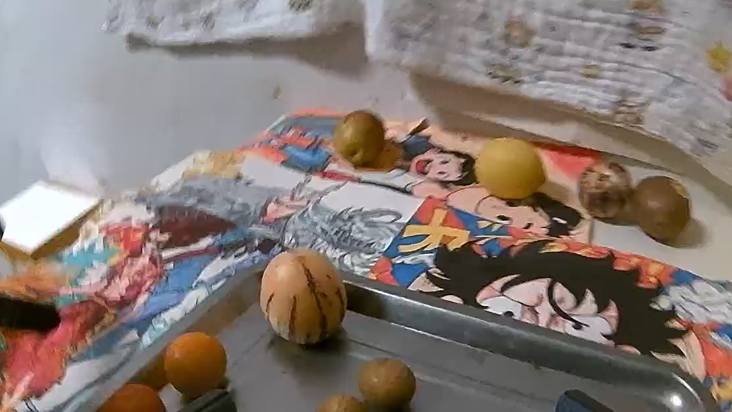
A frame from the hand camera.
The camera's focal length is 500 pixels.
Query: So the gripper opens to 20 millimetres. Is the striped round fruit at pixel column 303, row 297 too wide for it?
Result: yes
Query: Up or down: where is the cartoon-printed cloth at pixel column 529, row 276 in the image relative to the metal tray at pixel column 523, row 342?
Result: up
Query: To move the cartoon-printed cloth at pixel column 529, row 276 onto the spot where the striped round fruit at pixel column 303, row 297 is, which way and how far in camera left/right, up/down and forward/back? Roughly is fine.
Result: 143 millimetres left / 11 millimetres down / 76 millimetres back
